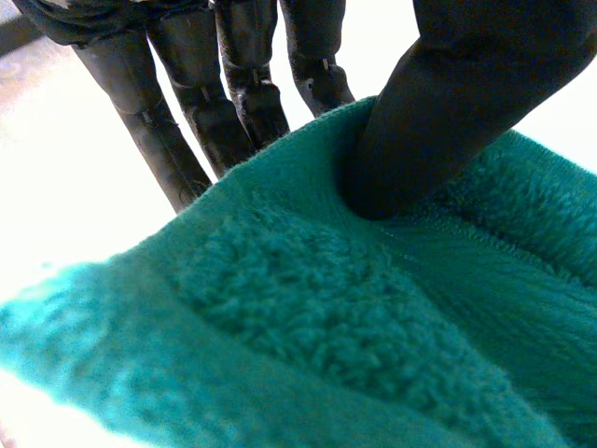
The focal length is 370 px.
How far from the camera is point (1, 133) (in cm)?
98.0

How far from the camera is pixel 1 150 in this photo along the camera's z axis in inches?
37.83
